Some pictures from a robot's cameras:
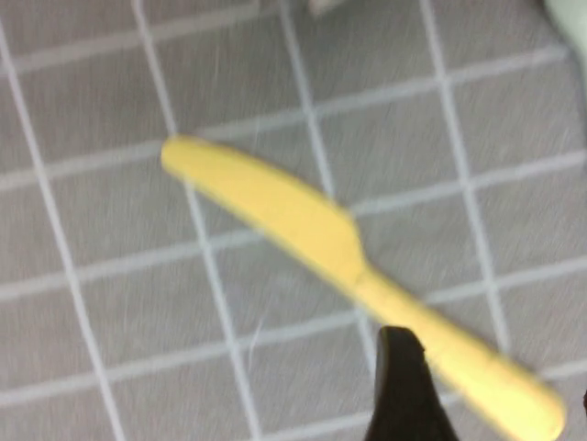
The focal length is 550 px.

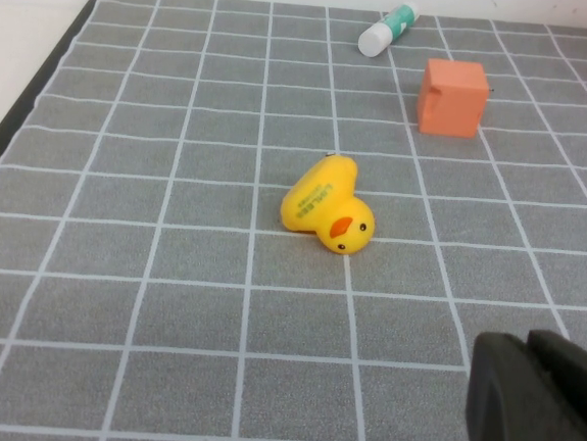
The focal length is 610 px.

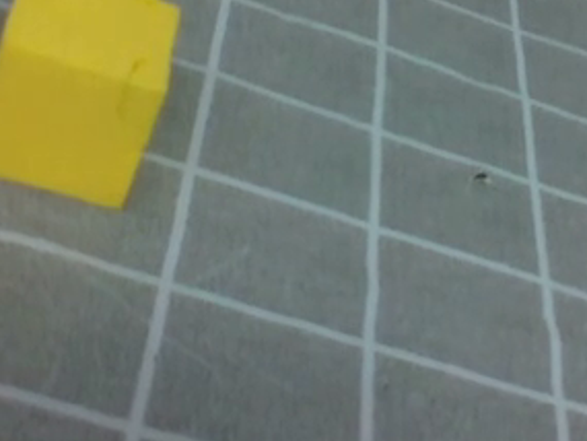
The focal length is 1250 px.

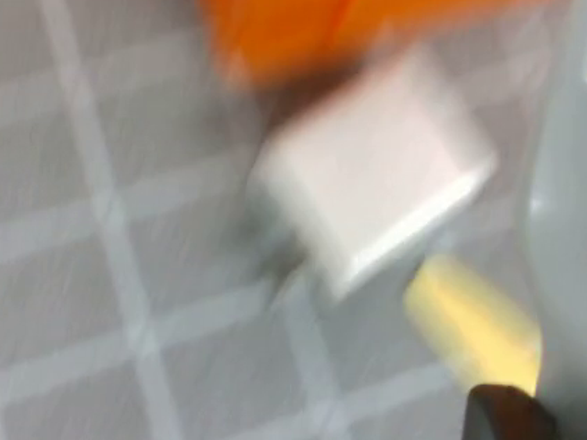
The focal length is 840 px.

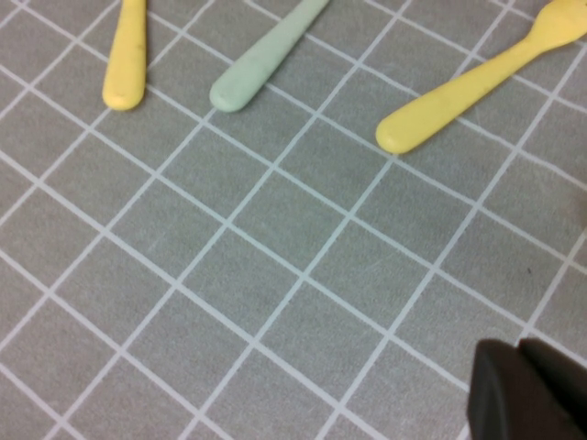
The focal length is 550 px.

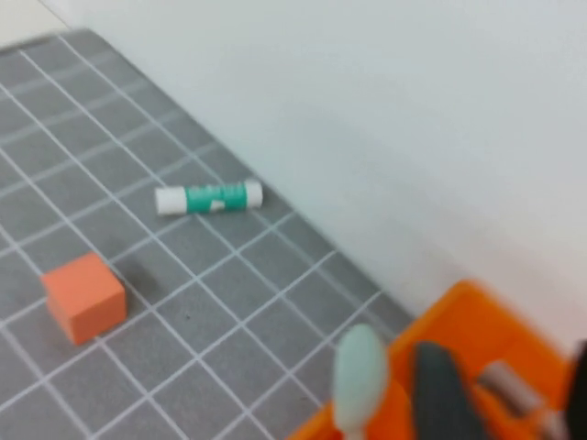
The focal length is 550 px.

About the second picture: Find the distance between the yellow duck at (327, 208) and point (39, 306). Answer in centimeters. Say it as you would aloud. fourteen centimetres
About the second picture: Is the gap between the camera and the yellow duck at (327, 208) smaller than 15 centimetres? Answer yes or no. no
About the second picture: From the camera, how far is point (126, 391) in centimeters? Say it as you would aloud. twenty-five centimetres
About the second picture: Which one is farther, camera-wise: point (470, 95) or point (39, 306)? point (470, 95)
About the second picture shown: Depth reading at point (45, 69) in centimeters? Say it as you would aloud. forty-four centimetres
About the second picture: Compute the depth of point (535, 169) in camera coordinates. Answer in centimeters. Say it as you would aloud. thirty-nine centimetres
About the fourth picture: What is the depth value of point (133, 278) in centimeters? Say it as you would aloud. twenty-six centimetres
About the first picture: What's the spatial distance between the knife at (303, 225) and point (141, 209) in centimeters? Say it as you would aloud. six centimetres
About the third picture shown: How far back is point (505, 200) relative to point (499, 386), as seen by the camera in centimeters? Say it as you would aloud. five centimetres
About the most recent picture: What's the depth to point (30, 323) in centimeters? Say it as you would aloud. thirty-five centimetres
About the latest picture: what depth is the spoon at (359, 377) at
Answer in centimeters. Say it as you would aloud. twenty-two centimetres
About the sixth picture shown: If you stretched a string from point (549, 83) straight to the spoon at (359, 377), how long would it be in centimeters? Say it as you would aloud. seventeen centimetres
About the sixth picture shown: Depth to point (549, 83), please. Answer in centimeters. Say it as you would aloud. twenty-eight centimetres
